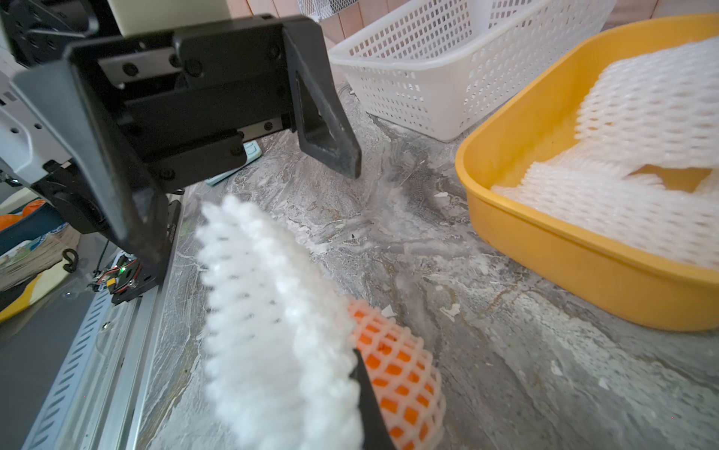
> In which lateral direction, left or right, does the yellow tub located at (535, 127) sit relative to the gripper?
Right.
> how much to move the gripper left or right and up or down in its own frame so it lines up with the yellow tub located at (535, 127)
178 millimeters right, 57 millimeters up.
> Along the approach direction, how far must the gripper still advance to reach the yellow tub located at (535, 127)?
188 millimeters.
